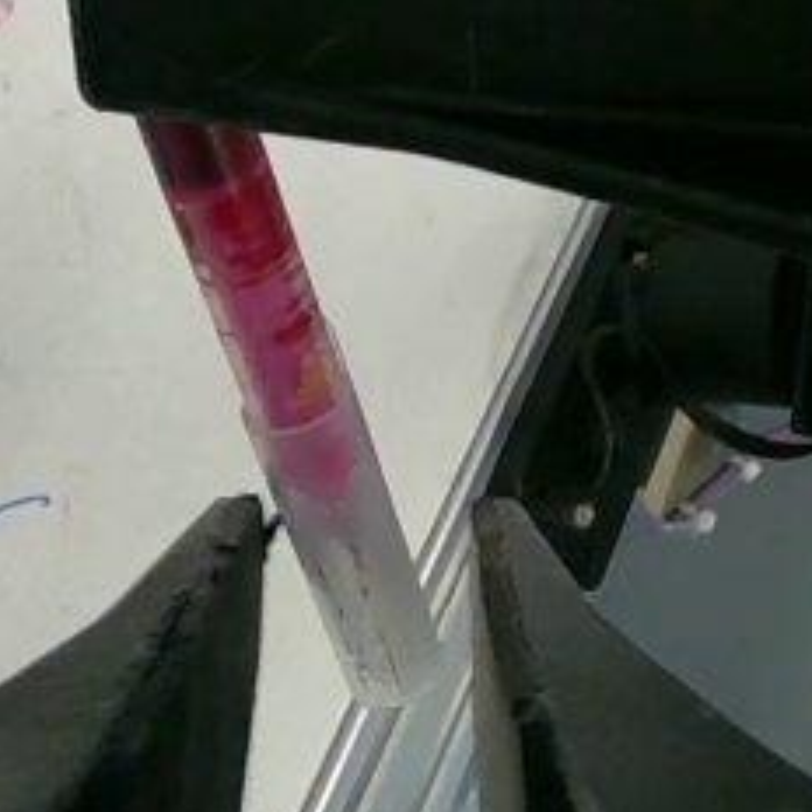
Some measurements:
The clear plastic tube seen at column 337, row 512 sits 13.6 centimetres from the camera.
